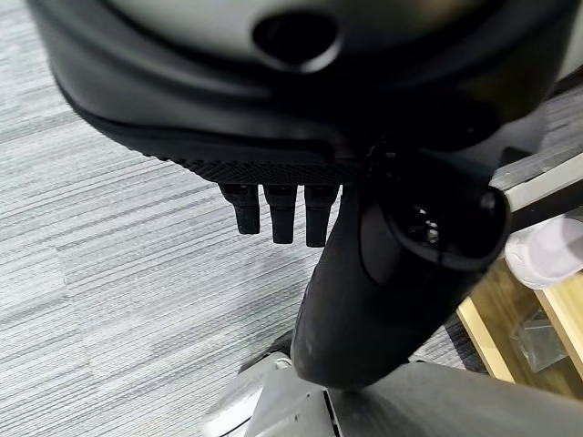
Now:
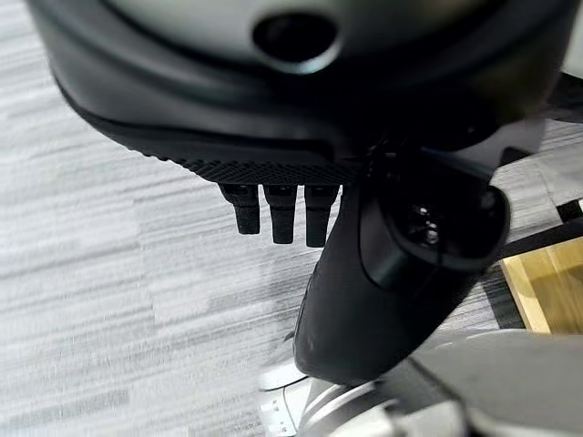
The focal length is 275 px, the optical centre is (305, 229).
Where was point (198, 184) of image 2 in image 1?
[127, 222]
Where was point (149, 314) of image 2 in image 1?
[87, 371]
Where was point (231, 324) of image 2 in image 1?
[180, 366]
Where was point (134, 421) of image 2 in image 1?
out of view
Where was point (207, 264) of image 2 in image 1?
[146, 307]
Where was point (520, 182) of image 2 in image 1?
hidden
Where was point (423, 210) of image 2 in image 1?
on the gripper
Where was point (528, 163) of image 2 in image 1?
hidden
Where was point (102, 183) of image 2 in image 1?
[19, 234]
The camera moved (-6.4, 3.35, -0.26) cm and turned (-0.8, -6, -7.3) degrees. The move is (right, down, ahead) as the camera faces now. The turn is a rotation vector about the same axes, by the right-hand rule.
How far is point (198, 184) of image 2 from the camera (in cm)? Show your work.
Same point in image 1: (127, 222)
Lens distortion: small
With the camera's turn undone = (127, 222) rotated by (0.8, 6, 7.3) degrees = (168, 199)
Shift in x = 168 − 198 = -30 px
Pixels from centre = 168 − 305 = -137 px
Depth = (focal length × move right − pixels from centre × move ahead) / shift = (275 × (-6.4) − (-137) × (-0.26)) / (-30) = (-1760 − 35.62) / (-30) = -1795.62 / (-30) = 59.9 cm
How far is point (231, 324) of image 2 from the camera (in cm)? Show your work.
Same point in image 1: (180, 366)
Lens distortion: small
With the camera's turn undone = (180, 366) rotated by (0.8, 6, 7.3) degrees = (199, 341)
Shift in x = 199 − 231 = -32 px
Pixels from centre = 199 − 305 = -106 px
Depth = (focal length × move right − pixels from centre × move ahead) / shift = (275 × (-6.4) − (-106) × (-0.26)) / (-32) = (-1760 − 27.56) / (-32) = -1787.56 / (-32) = 55.9 cm
